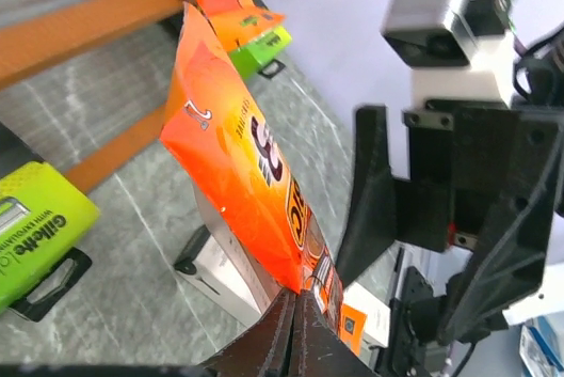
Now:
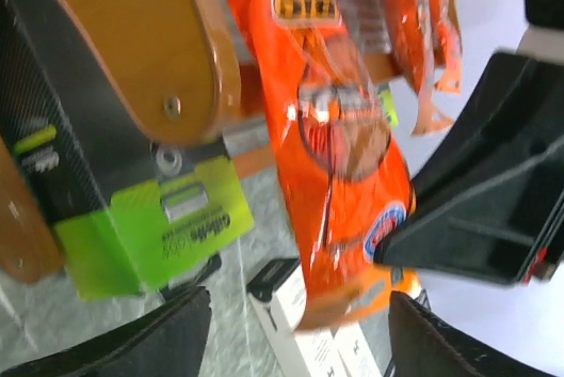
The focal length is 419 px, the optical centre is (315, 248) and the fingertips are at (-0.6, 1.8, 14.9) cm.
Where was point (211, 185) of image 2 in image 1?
[26, 194]
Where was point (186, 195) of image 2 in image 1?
out of view
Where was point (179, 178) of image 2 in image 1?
out of view
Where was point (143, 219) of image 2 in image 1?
out of view
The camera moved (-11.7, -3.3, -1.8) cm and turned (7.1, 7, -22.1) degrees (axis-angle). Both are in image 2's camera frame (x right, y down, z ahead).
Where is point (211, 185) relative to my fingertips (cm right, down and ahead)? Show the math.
In image 1: (26, 194)
Lens distortion: small
Without the rotation = (26, 194) rotated by (-7.1, -7, 22.1) degrees = (-11, 121)
Shift in x = -11 - 211 = -222 px
Pixels from centre = -11 - 315 = -326 px
Depth = (focal length * move right - pixels from centre * move ahead) / shift = (419 * (-11.7) - (-326) * (-1.8)) / (-222) = (-4902.3 - 586.8) / (-222) = -5489.1 / (-222) = 24.7 cm
Right of the camera = (x - centre x) * depth / focal length = (211 - 315) * 24.7 / 419 = -6.1 cm
Down from the camera = (y - centre y) * depth / focal length = (185 - 248) * 24.7 / 419 = -3.7 cm
Offset = (right, down, depth) - fingertips = (-6.1, -3.7, 24.7) - (-0.6, 1.8, 14.9) = (-5.5, -5.5, 9.8) cm
Would closing now pinch that exact spot? no
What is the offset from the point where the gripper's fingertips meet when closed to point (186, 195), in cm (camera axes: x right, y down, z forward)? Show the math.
In image 1: out of view, so can't triangulate
Depth by eye ~ 22.7 cm
Right of the camera = (x - centre x) * depth / focal length = (186 - 315) * 22.7 / 419 = -7.0 cm
Down from the camera = (y - centre y) * depth / focal length = (195 - 248) * 22.7 / 419 = -2.9 cm
Offset = (right, down, depth) - fingertips = (-7.0, -2.9, 22.7) - (-0.6, 1.8, 14.9) = (-6.4, -4.7, 7.8) cm
Would closing now pinch that exact spot? no
